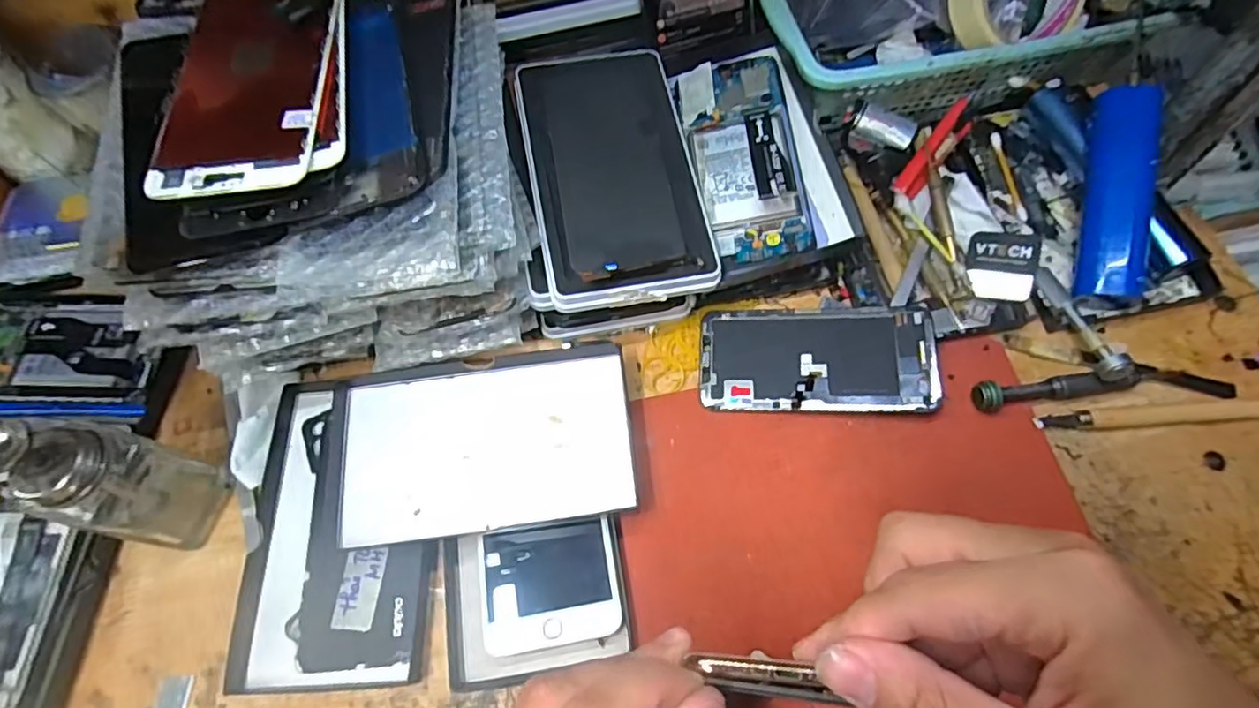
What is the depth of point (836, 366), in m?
0.39
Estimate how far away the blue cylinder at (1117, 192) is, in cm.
37.9
